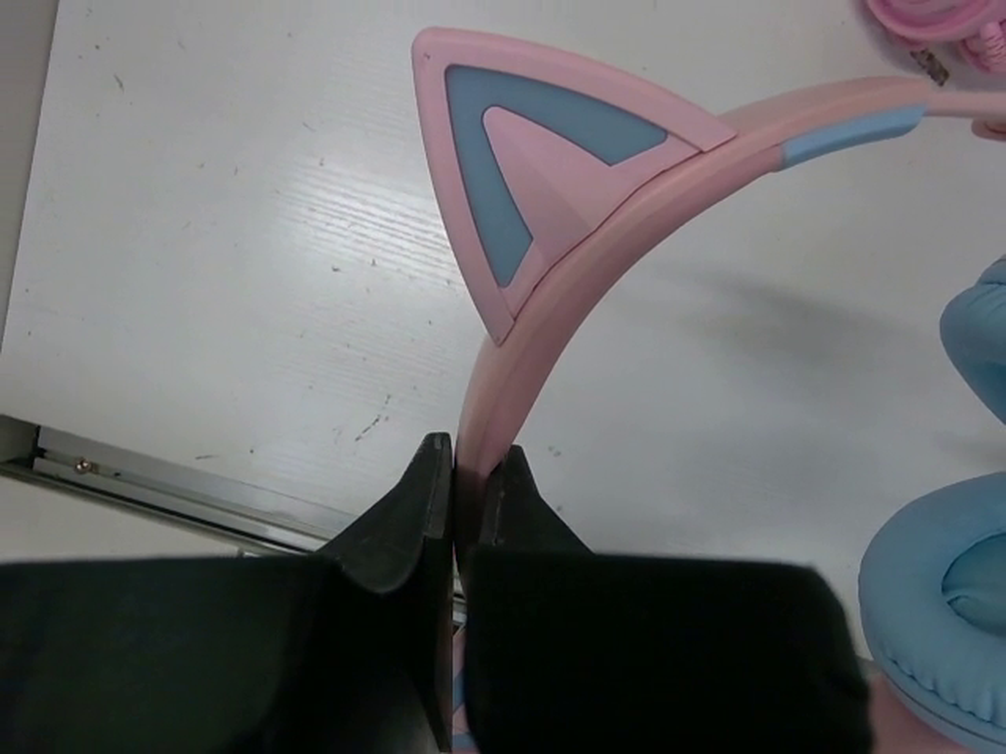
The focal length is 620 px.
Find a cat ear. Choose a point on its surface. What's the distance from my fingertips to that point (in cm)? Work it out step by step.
Where the fingertips would meet: at (477, 451), depth ≈ 14.9 cm
Cat ear: at (543, 137), depth ≈ 10.9 cm
Forward = object depth - fingertip depth = 10.9 - 14.9 = -4.0 cm
Right of the fingertips ≈ 1.3 cm
Down from the fingertips ≈ -6.0 cm
Total distance = √(forward² + right² + down²) = √((-4.0)² + 1.3² + (-6.0)²) = 7.3 cm
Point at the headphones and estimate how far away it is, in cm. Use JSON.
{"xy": [571, 164], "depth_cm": 11.0}
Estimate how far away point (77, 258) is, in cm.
41.3
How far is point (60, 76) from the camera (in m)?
0.398
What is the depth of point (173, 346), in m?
0.419
